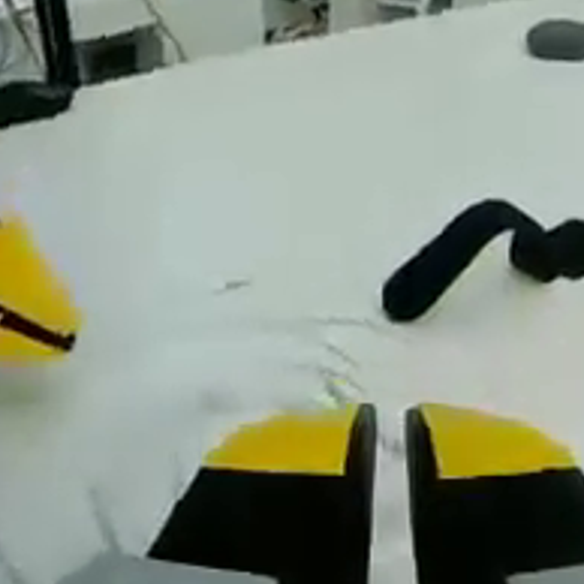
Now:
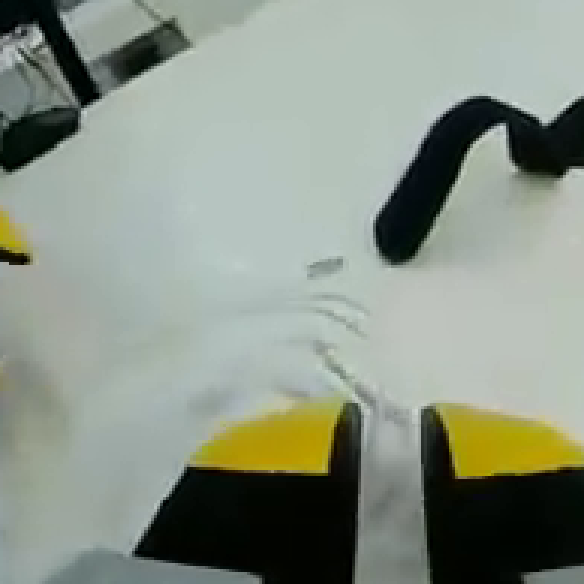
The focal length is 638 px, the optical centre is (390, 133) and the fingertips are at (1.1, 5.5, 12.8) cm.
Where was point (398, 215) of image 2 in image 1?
[407, 285]
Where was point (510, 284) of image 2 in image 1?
[501, 362]
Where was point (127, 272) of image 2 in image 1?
[118, 268]
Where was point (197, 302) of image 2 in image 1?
[194, 313]
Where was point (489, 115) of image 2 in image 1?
[502, 219]
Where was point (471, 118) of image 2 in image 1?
[488, 219]
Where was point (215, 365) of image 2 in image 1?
[212, 375]
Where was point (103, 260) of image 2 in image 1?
[92, 250]
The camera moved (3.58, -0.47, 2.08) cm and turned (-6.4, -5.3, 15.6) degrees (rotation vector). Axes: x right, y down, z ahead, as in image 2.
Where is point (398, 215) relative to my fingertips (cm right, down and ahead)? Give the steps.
Same point in image 1: (407, 285)
Lens distortion: small
Corrected for the turn = (407, 285) rotated by (6.4, 5.3, -15.6) degrees = (495, 195)
Shift in x = 495 − 398 = 97 px
Pixels from centre = 495 − 390 = 105 px
Depth = (focal length × move right − pixels from centre × move ahead) / shift = (638 × 3.58 − 105 × 2.08) / 97 = (2284.04 − 218.4) / 97 = 2065.64 / 97 = 21.3 cm
Right of the camera = (x − centre x) × depth / focal length = (398 − 390) × 21.3 / 638 = 0.3 cm
Down from the camera = (y − centre y) × depth / focal length = (215 − 133) × 21.3 / 638 = 2.7 cm
From the fingertips = (right, down, depth) − fingertips = (0.3, 2.7, 21.3) − (1.1, 5.5, 12.8) = (-0.8, -2.8, 8.5) cm
Between the fingers? no
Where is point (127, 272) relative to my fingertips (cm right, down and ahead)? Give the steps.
Same point in image 1: (118, 268)
Lens distortion: large, but it mostly cancels out here
Corrected for the turn = (118, 268) rotated by (6.4, 5.3, -15.6) degrees = (224, 249)
Shift in x = 224 − 127 = 97 px
Pixels from centre = 224 − 390 = -166 px
Depth = (focal length × move right − pixels from centre × move ahead) / shift = (638 × 3.58 − (-166) × 2.08) / 97 = (2284.04 − (-345.28)) / 97 = 2629.32 / 97 = 27.1 cm
Right of the camera ≈ -12.0 cm
Down from the camera ≈ 6.4 cm
From the fingertips = (right, down, depth) − fingertips = (-12.0, 6.4, 27.1) − (1.1, 5.5, 12.8) = (-13.1, 0.9, 14.3) cm
Between the fingers? no
